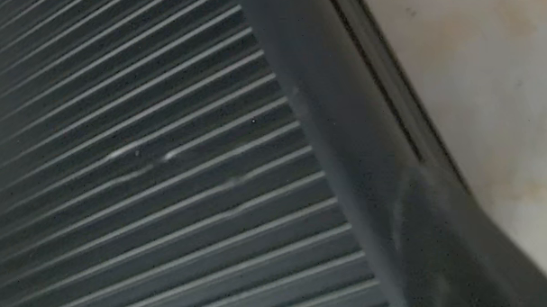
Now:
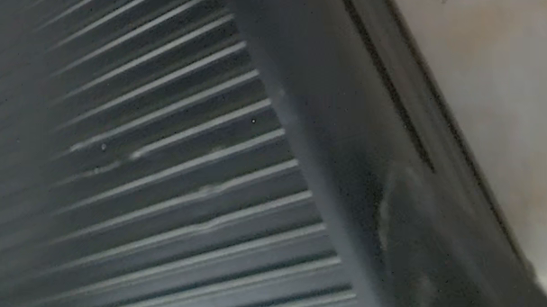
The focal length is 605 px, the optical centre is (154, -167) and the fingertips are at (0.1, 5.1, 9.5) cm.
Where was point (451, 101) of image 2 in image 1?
[424, 99]
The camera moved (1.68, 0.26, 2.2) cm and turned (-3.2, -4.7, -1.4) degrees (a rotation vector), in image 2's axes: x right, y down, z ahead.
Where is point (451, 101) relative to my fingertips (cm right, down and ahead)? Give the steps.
Same point in image 1: (424, 99)
Lens distortion: small
Without the rotation = (424, 99) rotated by (3.2, 4.7, 1.4) degrees = (472, 77)
Shift in y = 77 − 101 = -24 px
Pixels from centre = 77 − (-167) = 244 px
Depth = (focal length × move down − pixels from centre × move ahead) ÷ shift = (605 × 0.26 − 244 × 2.2) ÷ (-24) = (157.3 − 536.8) ÷ (-24) = -379.5 ÷ (-24) = 15.8 cm
Right of the camera ≈ 7.8 cm
Down from the camera ≈ 6.5 cm
From the fingertips = (right, down, depth) − fingertips = (7.8, 6.5, 15.8) − (0.1, 5.1, 9.5) = (7.7, 1.4, 6.3) cm
Between the fingers? no
